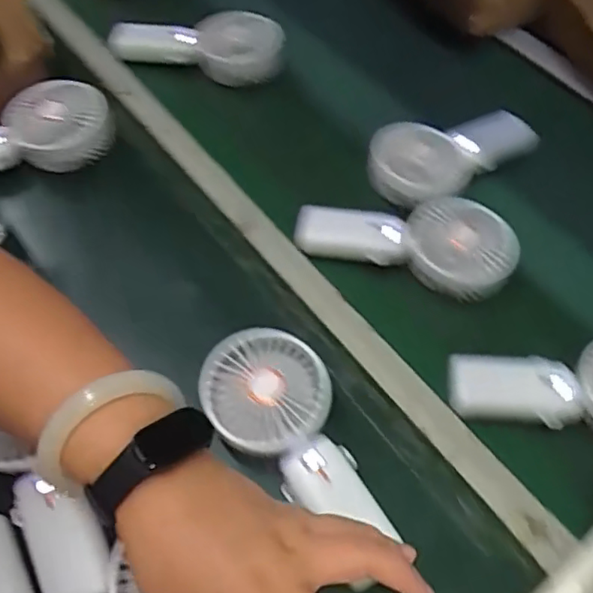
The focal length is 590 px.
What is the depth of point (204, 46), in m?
0.637
